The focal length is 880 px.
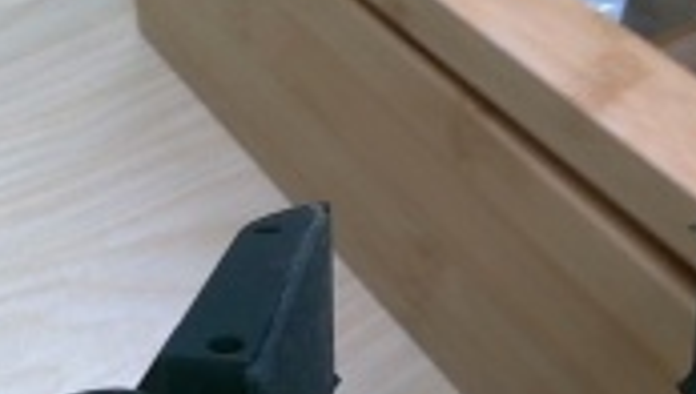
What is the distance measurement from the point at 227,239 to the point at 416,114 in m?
0.078

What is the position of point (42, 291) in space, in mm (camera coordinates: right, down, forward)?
(-72, 23, 216)

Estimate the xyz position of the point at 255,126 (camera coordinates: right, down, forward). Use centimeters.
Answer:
(-2.4, -1.9, 24.1)

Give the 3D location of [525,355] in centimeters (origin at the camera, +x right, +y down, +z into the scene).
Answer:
(3.6, 3.2, 17.3)

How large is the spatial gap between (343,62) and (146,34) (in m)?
0.115

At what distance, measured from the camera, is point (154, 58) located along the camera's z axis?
0.280 m

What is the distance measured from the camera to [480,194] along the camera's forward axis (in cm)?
16.5

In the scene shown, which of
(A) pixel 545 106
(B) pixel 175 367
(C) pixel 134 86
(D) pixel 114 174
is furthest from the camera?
(C) pixel 134 86

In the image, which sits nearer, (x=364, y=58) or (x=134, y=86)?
(x=364, y=58)

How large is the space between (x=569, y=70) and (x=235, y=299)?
0.080 metres

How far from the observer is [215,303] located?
84 millimetres

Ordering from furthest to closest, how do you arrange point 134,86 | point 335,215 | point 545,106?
point 134,86
point 335,215
point 545,106

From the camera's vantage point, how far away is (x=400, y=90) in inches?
6.89

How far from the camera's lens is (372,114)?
188mm

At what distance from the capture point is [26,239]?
227 mm

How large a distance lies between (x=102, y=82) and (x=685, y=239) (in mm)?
194

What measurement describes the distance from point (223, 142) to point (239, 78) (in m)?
0.025

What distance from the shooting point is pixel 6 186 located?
0.782 feet

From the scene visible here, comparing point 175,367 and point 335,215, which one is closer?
point 175,367

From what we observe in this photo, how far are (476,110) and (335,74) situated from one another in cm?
4.6

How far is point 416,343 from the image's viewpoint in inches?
8.25

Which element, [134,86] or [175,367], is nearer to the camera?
[175,367]

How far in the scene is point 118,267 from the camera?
0.727 ft
